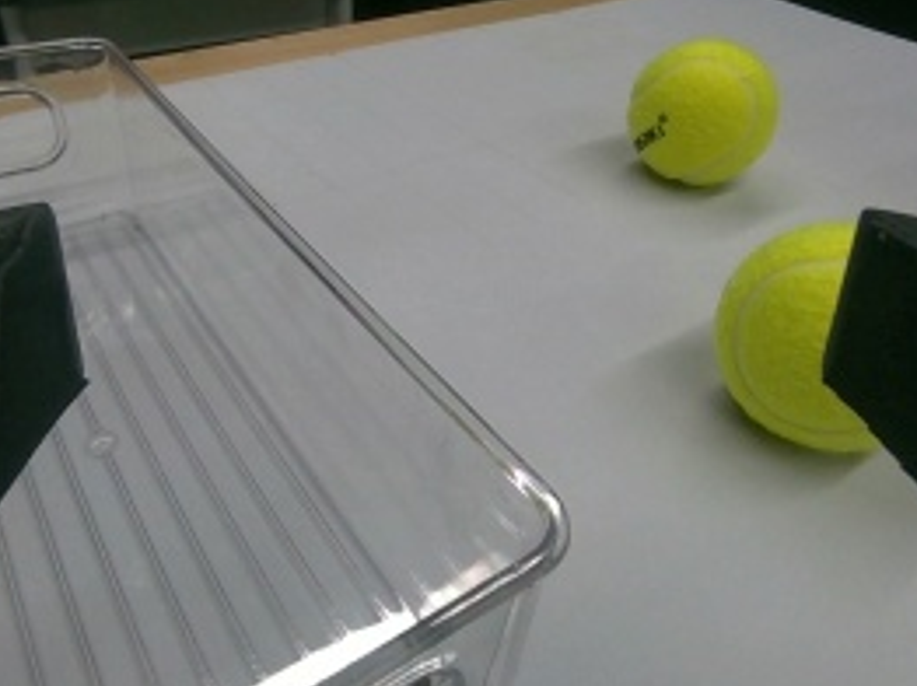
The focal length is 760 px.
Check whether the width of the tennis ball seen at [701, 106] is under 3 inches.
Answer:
Yes
